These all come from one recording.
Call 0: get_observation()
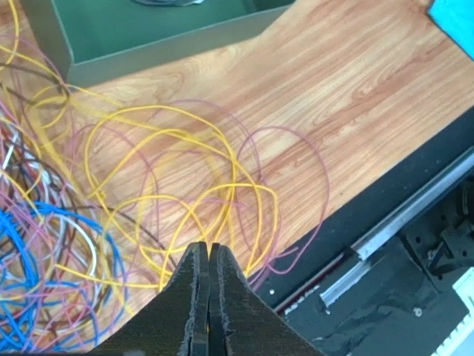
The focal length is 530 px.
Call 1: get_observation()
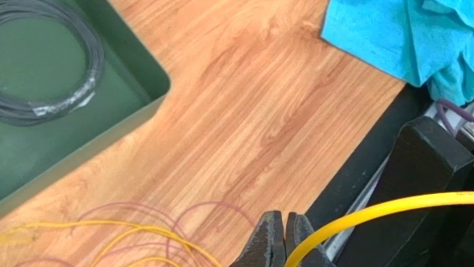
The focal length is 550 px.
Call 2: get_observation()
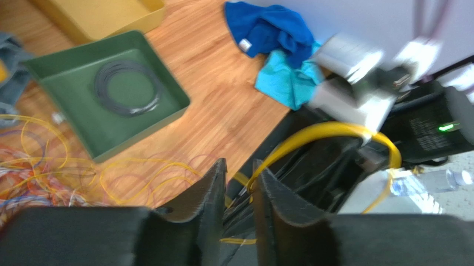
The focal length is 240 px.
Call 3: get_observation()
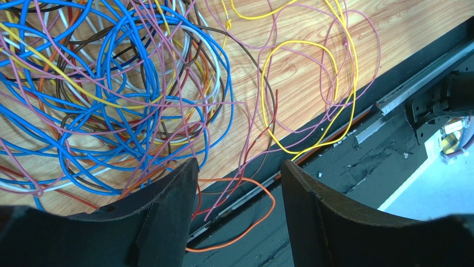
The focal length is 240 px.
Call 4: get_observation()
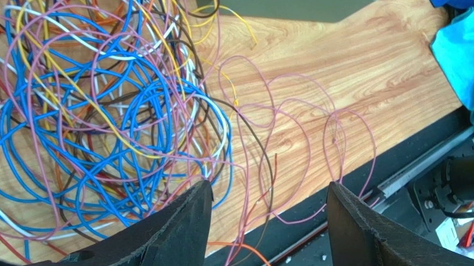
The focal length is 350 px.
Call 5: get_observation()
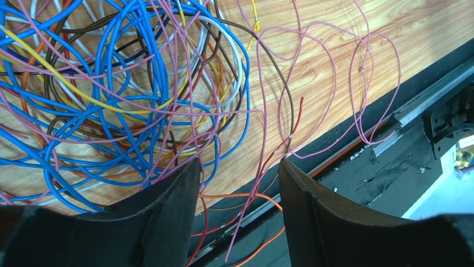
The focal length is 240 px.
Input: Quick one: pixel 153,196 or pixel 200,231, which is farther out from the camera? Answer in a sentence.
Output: Between pixel 200,231 and pixel 153,196, the object deeper in the scene is pixel 200,231.
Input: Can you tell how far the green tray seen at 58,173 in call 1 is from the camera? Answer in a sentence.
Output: From the lens, the green tray seen at 58,173 in call 1 is about 0.438 m away.
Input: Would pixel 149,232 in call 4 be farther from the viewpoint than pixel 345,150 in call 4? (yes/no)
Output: No.
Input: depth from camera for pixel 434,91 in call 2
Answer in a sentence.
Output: From where the picture was taken, pixel 434,91 in call 2 is about 0.201 m away.
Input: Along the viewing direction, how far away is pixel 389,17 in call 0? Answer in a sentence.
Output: The estimated depth of pixel 389,17 in call 0 from the camera is 0.553 m.
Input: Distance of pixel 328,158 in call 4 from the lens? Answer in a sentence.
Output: Seen from the camera, pixel 328,158 in call 4 lies at a depth of 0.364 m.
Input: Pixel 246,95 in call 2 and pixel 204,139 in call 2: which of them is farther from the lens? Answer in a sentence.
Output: Of pixel 246,95 in call 2 and pixel 204,139 in call 2, the more remote from the camera is pixel 246,95 in call 2.
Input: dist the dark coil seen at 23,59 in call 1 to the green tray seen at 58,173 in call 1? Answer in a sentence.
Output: The direct distance between the dark coil seen at 23,59 in call 1 and the green tray seen at 58,173 in call 1 works out to 0.114 m.
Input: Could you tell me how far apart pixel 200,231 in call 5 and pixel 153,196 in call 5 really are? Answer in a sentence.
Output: A straight line from pixel 200,231 in call 5 to pixel 153,196 in call 5 would be 0.111 m long.
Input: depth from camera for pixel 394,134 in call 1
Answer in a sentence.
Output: The range from the camera to pixel 394,134 in call 1 is 0.608 m.
